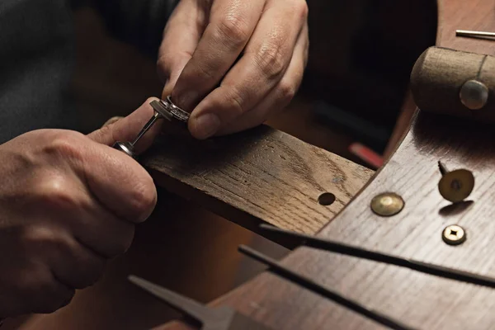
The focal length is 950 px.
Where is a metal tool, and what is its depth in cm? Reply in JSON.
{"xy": [158, 114], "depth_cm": 55.2}
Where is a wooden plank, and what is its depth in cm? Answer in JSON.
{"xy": [257, 176], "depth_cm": 54.5}
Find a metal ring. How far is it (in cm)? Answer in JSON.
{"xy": [176, 110], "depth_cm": 55.3}
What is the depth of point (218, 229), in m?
0.671
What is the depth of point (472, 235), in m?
0.463
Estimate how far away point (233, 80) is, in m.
0.548
